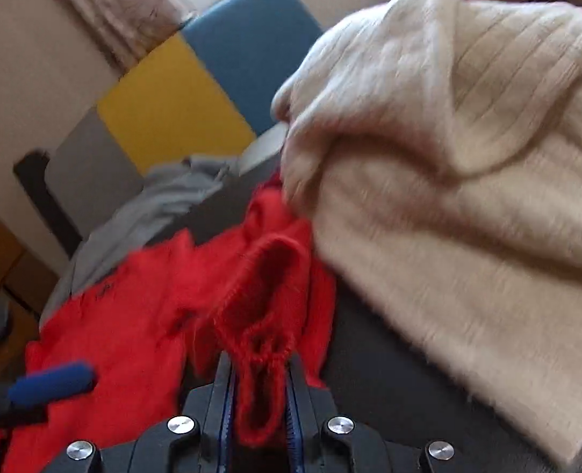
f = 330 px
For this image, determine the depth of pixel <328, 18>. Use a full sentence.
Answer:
Measured from the camera, pixel <328, 18> is 107.0 centimeters away.
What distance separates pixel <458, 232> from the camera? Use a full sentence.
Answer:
Judging by eye, pixel <458, 232> is 15.9 centimeters from the camera.
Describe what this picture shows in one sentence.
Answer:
A dark gripper is at a bunched piece of red fabric, with a cream textile, some grey cloth and a yellow, grey and blue panel around it.
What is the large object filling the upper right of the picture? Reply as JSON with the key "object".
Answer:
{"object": "cream-coloured soft fabric"}
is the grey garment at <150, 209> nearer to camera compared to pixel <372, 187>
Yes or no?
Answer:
no
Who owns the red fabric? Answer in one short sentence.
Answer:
The photo can't tell me who owns it.
